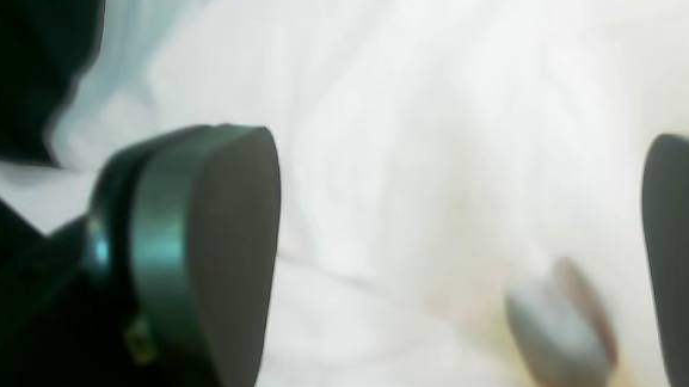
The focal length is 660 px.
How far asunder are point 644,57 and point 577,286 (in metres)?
0.08

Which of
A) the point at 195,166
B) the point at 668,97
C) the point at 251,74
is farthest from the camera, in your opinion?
the point at 251,74

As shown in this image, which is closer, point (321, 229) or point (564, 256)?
point (564, 256)

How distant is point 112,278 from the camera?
3.04 inches

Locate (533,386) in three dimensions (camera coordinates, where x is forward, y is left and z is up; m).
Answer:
(0.213, -0.064, -0.066)

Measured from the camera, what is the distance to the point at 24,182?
537 millimetres

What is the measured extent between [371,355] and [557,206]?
0.351 feet

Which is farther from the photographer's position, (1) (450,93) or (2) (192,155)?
(1) (450,93)

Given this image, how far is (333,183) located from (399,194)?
45mm

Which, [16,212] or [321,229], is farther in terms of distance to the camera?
[16,212]

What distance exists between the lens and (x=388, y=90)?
284 millimetres

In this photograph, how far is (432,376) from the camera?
24.8 cm

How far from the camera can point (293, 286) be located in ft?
1.06

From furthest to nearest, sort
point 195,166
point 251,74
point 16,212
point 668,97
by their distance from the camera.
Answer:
point 16,212
point 251,74
point 668,97
point 195,166

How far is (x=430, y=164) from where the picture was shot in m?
0.26

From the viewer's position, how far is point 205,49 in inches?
16.21

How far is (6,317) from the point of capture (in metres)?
0.07

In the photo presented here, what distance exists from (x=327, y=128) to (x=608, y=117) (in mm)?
147

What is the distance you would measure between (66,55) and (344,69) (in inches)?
13.26

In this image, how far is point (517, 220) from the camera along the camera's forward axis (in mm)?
226

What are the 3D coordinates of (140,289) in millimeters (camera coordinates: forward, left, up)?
(78, 22, -11)

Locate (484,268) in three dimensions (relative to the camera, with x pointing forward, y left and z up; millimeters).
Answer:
(236, -52, -28)
